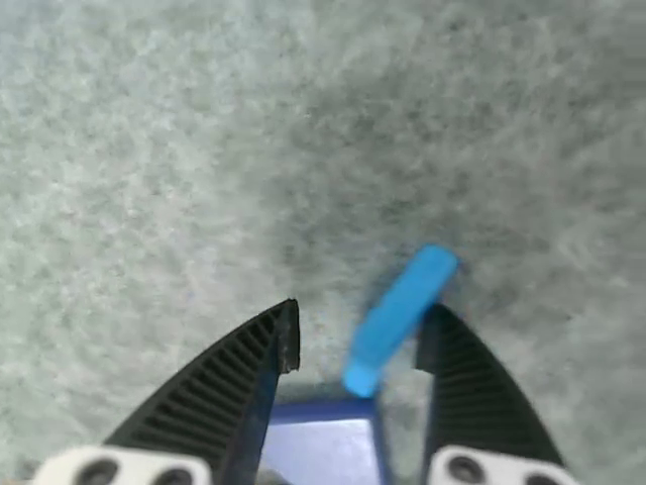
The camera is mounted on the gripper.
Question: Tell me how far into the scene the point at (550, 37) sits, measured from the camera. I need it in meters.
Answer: It's 0.102 meters away.

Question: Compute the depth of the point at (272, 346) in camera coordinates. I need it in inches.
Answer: Close to 4.3 inches.

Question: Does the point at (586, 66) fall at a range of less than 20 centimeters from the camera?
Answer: yes

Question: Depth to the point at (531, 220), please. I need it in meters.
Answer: Approximately 0.111 meters.

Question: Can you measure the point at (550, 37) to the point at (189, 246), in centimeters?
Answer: They're about 10.6 centimeters apart.

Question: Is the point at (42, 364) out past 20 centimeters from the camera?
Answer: no

